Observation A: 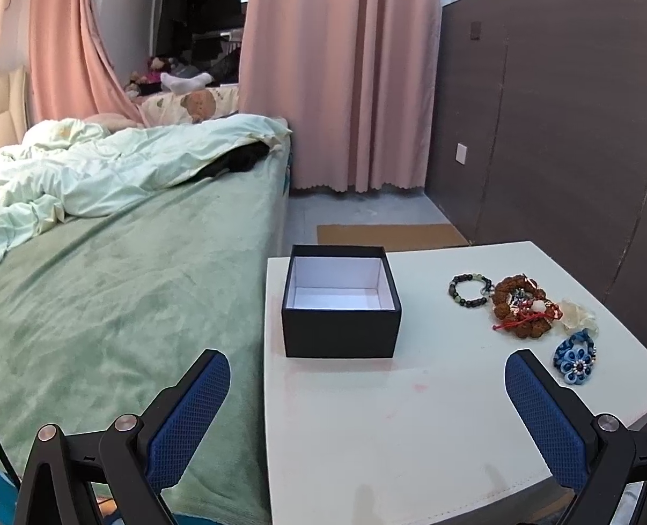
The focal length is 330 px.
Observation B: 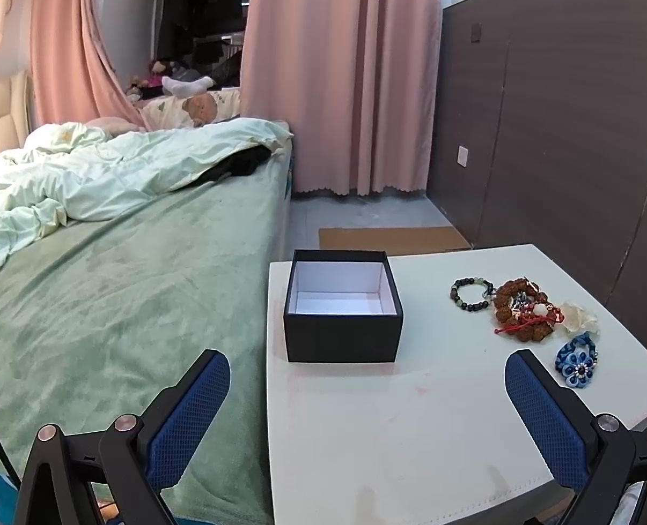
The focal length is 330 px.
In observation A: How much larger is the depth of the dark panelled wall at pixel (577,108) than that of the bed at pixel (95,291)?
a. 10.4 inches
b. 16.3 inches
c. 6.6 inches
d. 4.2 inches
a
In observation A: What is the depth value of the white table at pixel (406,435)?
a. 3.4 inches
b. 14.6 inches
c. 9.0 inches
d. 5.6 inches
c
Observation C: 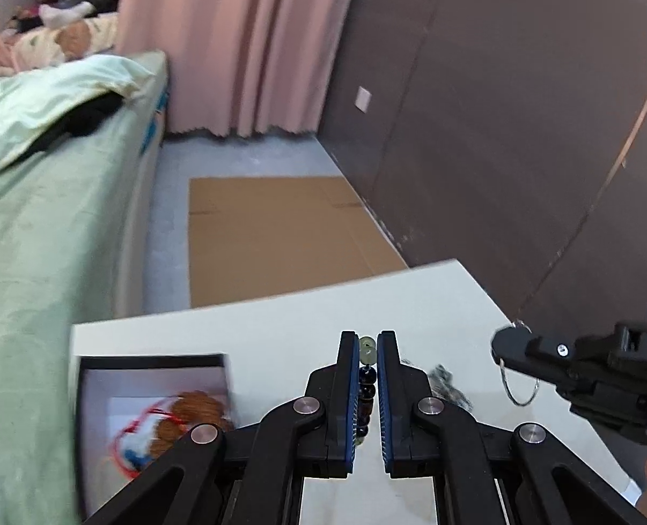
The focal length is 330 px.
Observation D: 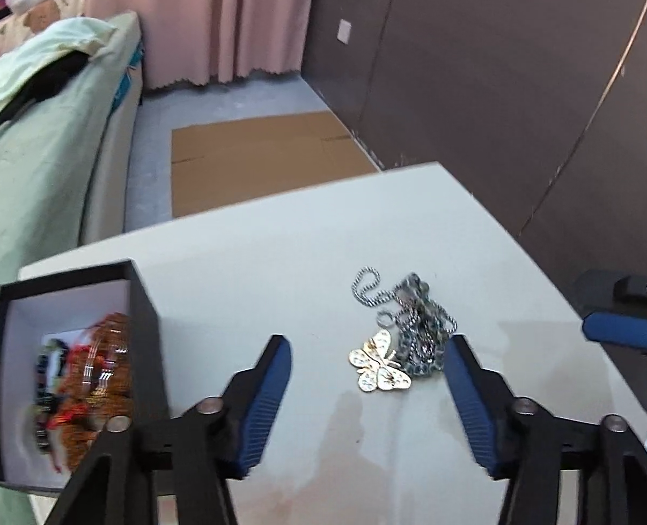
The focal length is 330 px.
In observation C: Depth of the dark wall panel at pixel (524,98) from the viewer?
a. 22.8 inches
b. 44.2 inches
a
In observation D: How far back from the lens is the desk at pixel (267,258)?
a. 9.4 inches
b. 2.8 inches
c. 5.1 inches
a
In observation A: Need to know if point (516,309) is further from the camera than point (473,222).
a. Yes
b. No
b
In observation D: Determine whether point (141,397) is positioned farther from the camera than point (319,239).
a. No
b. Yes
a
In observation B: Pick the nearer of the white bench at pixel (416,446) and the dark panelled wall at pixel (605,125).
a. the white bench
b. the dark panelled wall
a
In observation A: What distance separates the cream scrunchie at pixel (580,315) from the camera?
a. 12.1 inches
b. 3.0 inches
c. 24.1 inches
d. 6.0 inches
a
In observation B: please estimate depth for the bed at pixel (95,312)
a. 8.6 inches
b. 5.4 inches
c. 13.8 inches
c
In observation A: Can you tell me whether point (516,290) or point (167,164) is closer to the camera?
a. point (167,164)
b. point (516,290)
b
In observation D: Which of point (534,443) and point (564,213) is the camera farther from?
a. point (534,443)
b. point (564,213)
b
